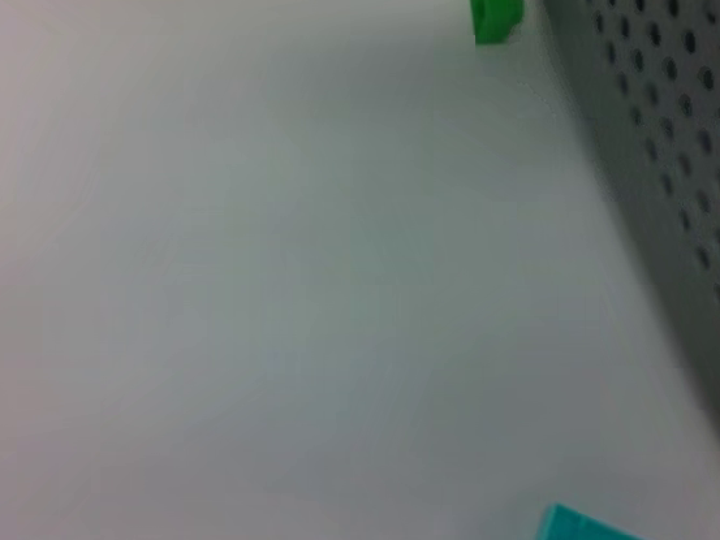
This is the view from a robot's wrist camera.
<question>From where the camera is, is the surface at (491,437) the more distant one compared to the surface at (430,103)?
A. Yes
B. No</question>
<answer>B. No</answer>
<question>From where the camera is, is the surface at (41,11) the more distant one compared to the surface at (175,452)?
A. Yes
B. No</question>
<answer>A. Yes</answer>
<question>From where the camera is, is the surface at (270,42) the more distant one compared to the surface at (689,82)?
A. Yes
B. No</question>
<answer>A. Yes</answer>
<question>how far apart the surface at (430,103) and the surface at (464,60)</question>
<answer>0.8 inches</answer>
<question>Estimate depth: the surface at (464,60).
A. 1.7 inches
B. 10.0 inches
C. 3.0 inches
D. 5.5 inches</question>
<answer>B. 10.0 inches</answer>
